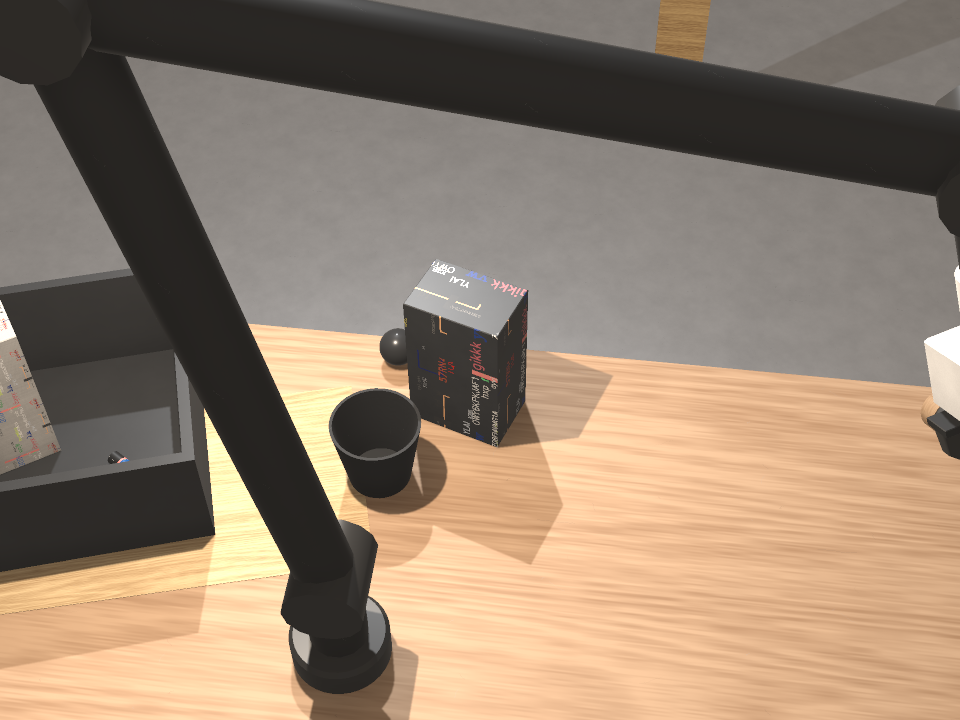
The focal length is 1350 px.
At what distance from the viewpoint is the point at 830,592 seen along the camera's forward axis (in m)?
1.25

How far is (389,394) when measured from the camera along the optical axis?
1318 mm

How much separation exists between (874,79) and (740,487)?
2076 mm

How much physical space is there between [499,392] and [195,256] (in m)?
0.52

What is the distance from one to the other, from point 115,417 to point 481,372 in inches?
15.57

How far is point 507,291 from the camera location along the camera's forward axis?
4.209 feet

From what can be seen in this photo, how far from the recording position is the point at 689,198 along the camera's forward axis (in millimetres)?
2874

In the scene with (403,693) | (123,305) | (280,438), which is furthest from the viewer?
(123,305)

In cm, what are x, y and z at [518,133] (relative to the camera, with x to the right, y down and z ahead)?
(8.6, -50.8, 302.2)

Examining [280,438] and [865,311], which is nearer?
[280,438]

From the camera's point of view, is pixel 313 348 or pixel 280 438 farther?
pixel 313 348

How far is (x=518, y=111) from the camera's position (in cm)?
75.3

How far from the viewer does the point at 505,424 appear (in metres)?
1.37

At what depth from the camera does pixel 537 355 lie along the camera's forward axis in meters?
1.45

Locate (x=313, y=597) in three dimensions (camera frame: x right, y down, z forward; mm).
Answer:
(-134, 191, 1082)

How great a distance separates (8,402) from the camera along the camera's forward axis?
1.29 m

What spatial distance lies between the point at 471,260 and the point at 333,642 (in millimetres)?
1663

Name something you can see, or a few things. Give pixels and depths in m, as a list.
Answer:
- ball (394, 347): 1.415 m
